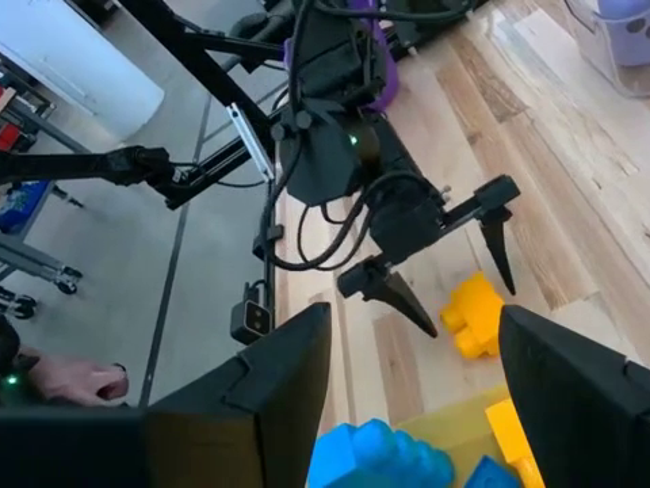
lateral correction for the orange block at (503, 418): right
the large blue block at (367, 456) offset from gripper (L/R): left by 16 mm
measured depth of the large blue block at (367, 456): 277 mm
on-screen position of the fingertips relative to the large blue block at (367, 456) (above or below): above
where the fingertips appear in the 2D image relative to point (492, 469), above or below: above
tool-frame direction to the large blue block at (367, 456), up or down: down
